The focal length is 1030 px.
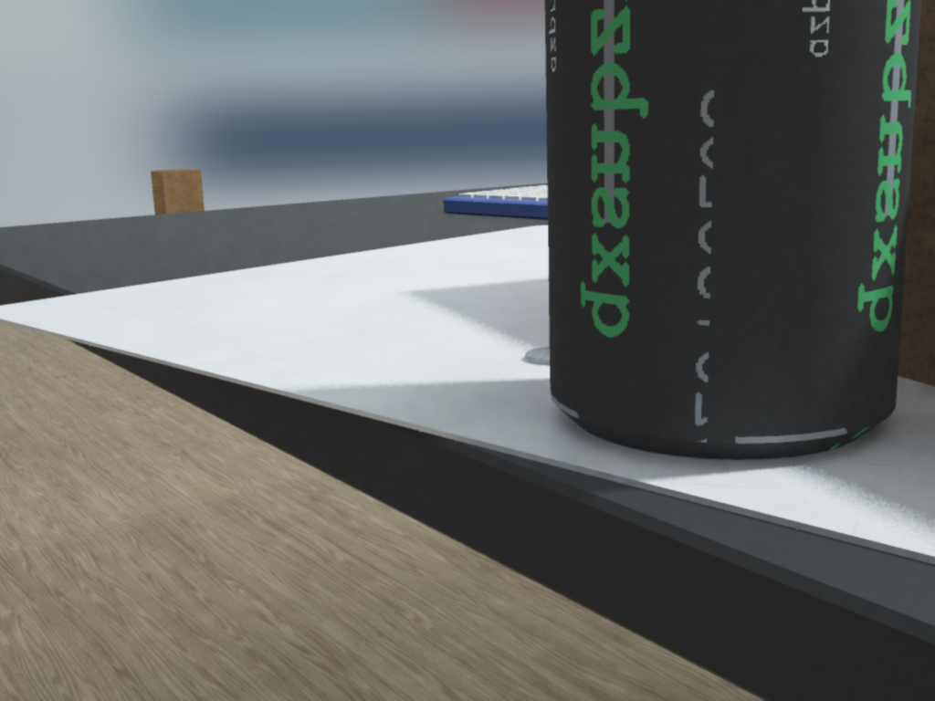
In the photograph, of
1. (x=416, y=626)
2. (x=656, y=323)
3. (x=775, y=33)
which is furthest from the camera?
(x=416, y=626)

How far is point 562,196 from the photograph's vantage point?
0.253m

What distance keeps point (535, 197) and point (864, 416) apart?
0.619 m

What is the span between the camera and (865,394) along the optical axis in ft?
0.791

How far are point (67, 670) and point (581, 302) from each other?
4.781 feet

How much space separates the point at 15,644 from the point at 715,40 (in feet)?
5.324

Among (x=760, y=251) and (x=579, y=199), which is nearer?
(x=760, y=251)

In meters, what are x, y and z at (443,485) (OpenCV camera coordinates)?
(-0.006, 0.036, 0.273)

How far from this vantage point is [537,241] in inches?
26.64

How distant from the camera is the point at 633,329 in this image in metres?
0.240

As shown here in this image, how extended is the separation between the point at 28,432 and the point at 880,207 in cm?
274.6

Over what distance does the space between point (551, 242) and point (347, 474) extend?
102mm

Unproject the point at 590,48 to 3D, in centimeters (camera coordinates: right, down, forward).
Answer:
(2.8, -6.8, 23.4)

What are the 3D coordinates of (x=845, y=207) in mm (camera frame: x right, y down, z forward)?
(83, -31, 227)

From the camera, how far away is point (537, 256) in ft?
1.976

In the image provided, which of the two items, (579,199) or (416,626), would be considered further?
(416,626)

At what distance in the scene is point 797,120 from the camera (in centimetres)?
22.0

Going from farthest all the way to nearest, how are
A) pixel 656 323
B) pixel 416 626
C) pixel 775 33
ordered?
pixel 416 626
pixel 656 323
pixel 775 33

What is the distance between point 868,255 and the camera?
23.3 cm

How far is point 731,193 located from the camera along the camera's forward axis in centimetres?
22.4

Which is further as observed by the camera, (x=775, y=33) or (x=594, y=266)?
(x=594, y=266)

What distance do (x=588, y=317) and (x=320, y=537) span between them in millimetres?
1755

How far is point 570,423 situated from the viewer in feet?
0.902
